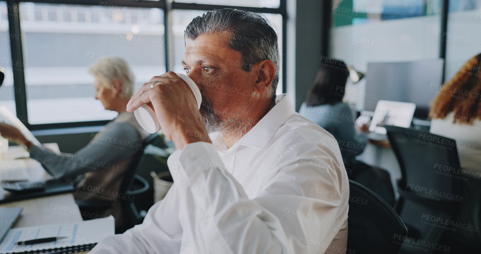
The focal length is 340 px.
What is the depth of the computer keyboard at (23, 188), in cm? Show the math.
Edge pixels: (2, 187), (44, 187)
True size across the line of sight ~ 18.9 cm
Size in the image = 44 - 2 = 42 px
Depth = focal length * true size / size in the image = 340 * 18.9 / 42 = 153.0 cm
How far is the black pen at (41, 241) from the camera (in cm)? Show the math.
Edge pixels: (16, 243), (66, 237)
True size across the line of sight ~ 15.5 cm
Size in the image = sqrt((66 - 16)**2 + (243 - 237)**2) = 50 px
Depth = focal length * true size / size in the image = 340 * 15.5 / 50 = 105.4 cm
